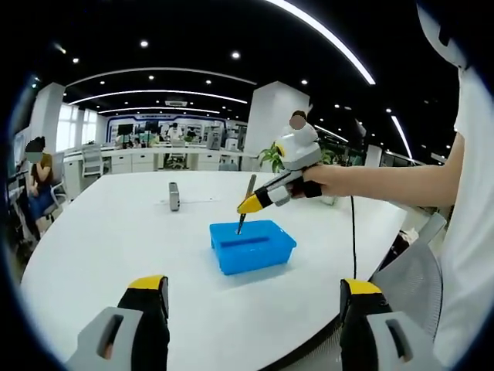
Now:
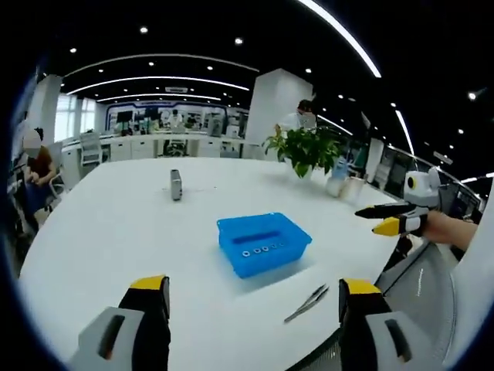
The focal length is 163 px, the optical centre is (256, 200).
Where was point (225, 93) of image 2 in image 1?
[223, 107]
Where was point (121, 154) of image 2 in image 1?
[122, 167]
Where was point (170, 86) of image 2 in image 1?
[170, 99]
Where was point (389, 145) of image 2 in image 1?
[387, 151]
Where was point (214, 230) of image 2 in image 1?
[207, 235]
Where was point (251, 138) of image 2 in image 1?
[250, 151]
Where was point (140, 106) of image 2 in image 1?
[140, 119]
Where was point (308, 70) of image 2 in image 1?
[304, 82]
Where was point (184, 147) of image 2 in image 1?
[183, 160]
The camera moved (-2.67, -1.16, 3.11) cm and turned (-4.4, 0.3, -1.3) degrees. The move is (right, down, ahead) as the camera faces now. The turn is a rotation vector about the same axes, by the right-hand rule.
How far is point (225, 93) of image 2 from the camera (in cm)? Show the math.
Match in image 1: (223, 107)
Lens distortion: too large to triangulate
Depth by eye ≈ 471.1 cm
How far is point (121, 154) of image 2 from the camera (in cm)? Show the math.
Match in image 1: (122, 167)
Lens distortion: too large to triangulate
Depth by eye ≈ 177.2 cm
